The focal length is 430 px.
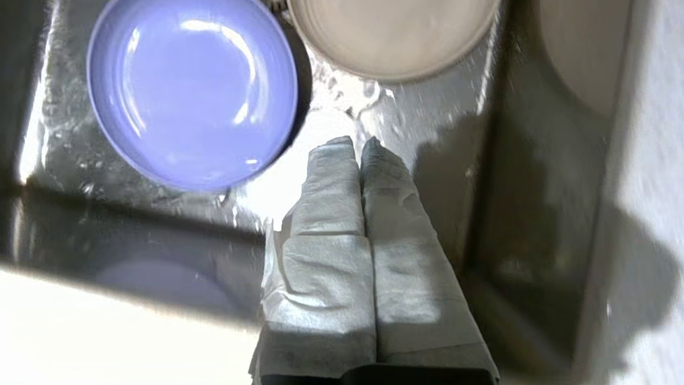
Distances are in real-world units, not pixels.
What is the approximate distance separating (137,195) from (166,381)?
0.266 metres

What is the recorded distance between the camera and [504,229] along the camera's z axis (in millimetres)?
326

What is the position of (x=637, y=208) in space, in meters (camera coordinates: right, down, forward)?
(0.135, 0.007, 0.207)

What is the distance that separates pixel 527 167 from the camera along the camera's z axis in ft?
1.004

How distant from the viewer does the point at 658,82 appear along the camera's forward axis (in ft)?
0.682

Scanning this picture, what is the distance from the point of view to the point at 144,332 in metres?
0.215

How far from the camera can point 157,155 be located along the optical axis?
40.3cm

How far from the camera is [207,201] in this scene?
42.9 centimetres

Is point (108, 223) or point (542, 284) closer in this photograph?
point (542, 284)

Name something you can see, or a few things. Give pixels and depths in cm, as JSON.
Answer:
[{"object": "beige plate", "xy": [392, 4], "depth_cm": 41.9}, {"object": "lavender plate", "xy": [192, 79], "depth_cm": 39.3}]

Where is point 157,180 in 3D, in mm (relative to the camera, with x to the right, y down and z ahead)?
(-174, -11, 400)

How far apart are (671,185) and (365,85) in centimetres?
27.4

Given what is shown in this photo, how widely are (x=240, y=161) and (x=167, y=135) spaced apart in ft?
0.250

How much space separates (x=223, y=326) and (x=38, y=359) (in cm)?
10.2

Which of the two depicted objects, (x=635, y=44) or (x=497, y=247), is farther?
(x=497, y=247)

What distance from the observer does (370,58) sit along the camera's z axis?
41.8 cm

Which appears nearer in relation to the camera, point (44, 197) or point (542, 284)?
point (542, 284)

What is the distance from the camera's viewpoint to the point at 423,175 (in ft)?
1.382
